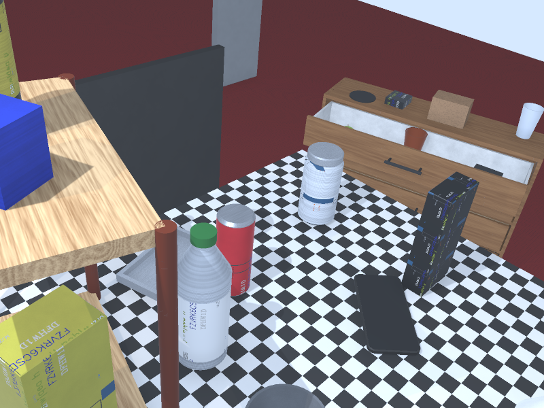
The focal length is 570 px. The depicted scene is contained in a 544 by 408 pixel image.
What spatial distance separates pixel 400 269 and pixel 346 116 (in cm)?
128.1

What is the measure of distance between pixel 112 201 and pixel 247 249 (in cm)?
36.2

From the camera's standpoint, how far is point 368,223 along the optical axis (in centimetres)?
100.1

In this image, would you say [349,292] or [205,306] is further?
[349,292]

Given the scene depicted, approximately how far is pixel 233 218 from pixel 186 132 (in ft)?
1.96

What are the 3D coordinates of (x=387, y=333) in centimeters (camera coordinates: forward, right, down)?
(78.1, 15.9, 17.9)

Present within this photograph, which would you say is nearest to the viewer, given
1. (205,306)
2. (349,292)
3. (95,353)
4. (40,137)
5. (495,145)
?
(40,137)

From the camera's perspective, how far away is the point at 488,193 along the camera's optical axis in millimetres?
1765

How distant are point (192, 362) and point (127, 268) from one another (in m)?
0.20

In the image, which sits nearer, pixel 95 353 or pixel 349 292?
pixel 95 353

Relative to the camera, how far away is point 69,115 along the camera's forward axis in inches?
21.15

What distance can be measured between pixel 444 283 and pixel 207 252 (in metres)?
0.43

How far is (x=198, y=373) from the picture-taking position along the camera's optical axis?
0.71 m

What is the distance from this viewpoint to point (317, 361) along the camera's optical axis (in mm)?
742

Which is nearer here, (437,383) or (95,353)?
(95,353)

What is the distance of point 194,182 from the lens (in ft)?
4.61

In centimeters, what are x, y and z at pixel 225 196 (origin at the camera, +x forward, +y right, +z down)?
(103.0, -8.5, -1.3)

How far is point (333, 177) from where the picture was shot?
36.37 inches

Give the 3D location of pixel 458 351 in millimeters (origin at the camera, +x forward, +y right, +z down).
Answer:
(776, 256, 203)

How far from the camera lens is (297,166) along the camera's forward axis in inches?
44.75

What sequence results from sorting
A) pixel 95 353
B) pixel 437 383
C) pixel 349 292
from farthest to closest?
pixel 349 292, pixel 437 383, pixel 95 353

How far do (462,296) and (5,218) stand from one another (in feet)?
2.23

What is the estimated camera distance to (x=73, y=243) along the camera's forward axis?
0.39 m
